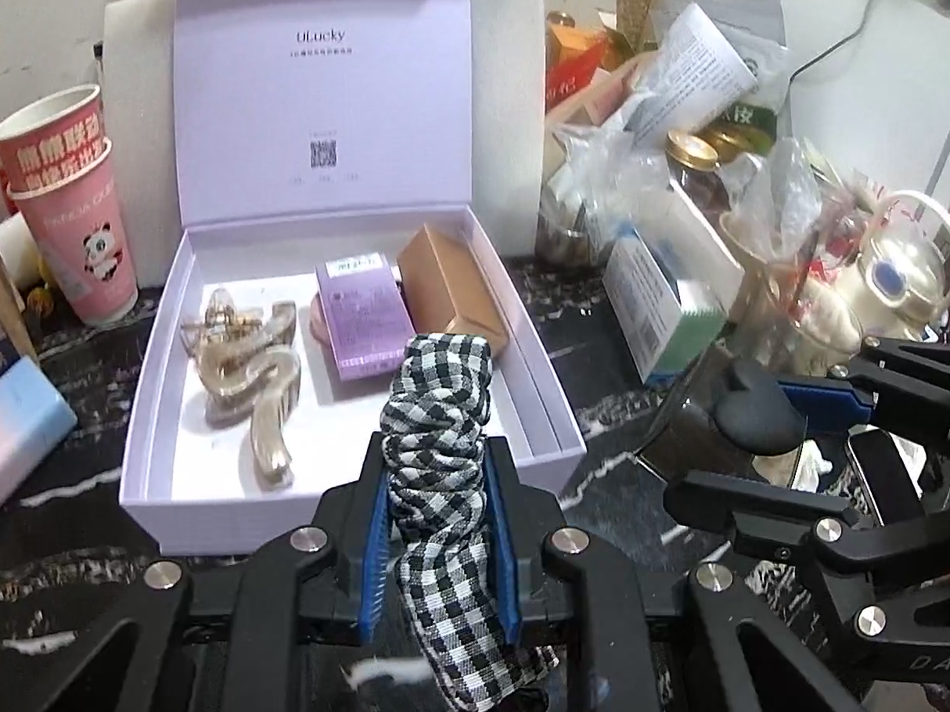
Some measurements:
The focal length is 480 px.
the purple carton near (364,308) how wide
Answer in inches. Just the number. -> 2.0
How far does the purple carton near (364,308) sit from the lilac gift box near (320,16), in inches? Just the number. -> 8.6
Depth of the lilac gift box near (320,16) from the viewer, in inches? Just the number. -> 11.4
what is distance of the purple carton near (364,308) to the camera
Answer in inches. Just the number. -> 11.8
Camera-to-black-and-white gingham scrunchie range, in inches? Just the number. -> 4.1
